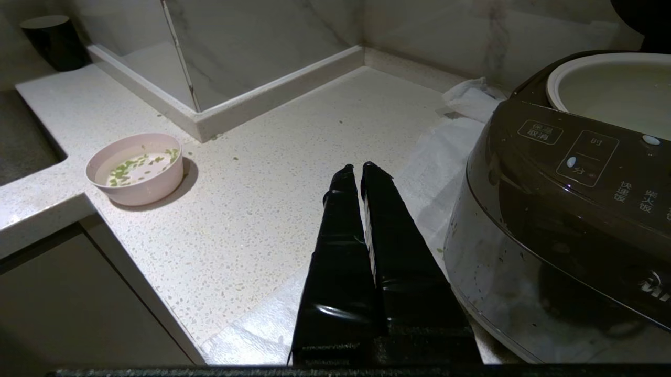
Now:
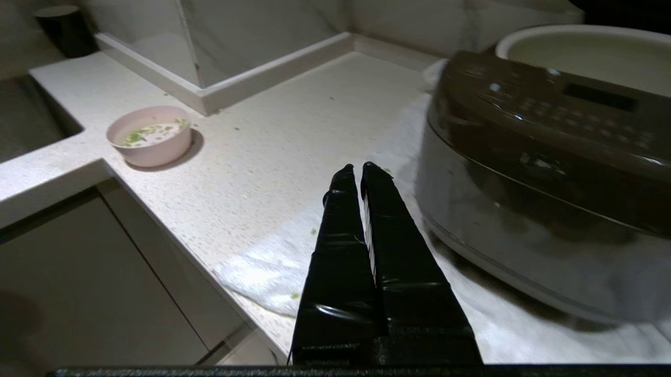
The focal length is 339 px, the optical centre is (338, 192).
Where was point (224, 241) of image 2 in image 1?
[216, 306]
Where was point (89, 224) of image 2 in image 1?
[71, 262]
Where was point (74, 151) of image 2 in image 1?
[52, 183]
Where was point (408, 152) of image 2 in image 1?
[428, 192]
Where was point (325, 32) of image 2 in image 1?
[334, 46]
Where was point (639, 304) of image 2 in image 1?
out of view
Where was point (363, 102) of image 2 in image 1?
[376, 128]
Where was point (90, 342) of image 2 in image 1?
out of view
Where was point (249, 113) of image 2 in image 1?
[249, 140]
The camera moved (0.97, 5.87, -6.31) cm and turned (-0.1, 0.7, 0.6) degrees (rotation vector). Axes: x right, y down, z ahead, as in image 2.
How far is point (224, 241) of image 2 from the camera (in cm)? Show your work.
Match in image 1: (216, 306)
Lens distortion: small
Corrected for the turn = (216, 306) rotated by (0.1, -0.7, -0.6) degrees = (213, 307)
Parallax in y = 307 - 241 = 66 px
Pixels from centre = 307 - 192 = 115 px
Depth = (focal length × move down - pixels from centre × move ahead) / parallax = (339 × 5.87 - 115 × (-6.31)) / 66 = (1989.93 - (-725.65)) / 66 = 2715.58 / 66 = 41.1 cm
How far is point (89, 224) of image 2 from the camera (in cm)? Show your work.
Match in image 1: (71, 262)
Lens distortion: small
Corrected for the turn = (71, 262) rotated by (0.1, -0.7, -0.6) degrees = (65, 265)
Parallax in y = 265 - 224 = 41 px
Pixels from centre = 265 - 192 = 73 px
Depth = (focal length × move down - pixels from centre × move ahead) / parallax = (339 × 5.87 - 73 × (-6.31)) / 41 = (1989.93 - (-460.63)) / 41 = 2450.56 / 41 = 59.8 cm
